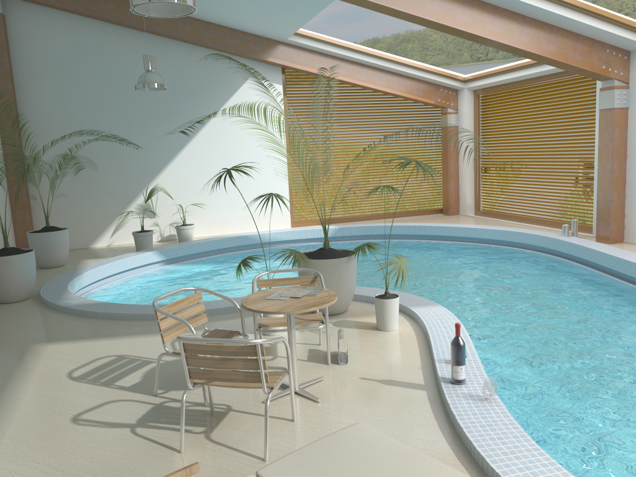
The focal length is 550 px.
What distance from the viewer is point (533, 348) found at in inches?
213

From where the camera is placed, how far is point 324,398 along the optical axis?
398 cm

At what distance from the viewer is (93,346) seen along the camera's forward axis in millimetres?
5374

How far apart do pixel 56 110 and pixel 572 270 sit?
10020mm

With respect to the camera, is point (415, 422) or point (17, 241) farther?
point (17, 241)

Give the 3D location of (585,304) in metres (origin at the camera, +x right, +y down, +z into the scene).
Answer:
(3.28, 0.80, 6.76)

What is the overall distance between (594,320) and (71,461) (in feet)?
17.6

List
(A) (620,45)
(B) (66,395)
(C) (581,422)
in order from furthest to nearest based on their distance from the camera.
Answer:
(A) (620,45) → (B) (66,395) → (C) (581,422)

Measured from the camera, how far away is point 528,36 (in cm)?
808

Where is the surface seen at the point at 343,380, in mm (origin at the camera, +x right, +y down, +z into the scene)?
(195, 1100, 4270)

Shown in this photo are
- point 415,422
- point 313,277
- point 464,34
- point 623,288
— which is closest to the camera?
point 415,422

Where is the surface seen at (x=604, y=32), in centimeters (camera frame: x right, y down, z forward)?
(422, -303, 812)

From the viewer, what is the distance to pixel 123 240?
11.8 m

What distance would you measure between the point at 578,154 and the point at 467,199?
10.7 ft

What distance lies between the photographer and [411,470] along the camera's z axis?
2.27 m

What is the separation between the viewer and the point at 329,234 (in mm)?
12216

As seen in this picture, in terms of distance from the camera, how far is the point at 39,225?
11.2m

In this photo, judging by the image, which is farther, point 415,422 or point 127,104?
point 127,104

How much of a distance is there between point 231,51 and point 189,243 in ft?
13.7

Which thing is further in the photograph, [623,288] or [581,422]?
[623,288]

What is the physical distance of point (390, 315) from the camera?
5.32m

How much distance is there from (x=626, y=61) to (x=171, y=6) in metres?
7.42

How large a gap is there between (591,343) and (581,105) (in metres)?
6.45
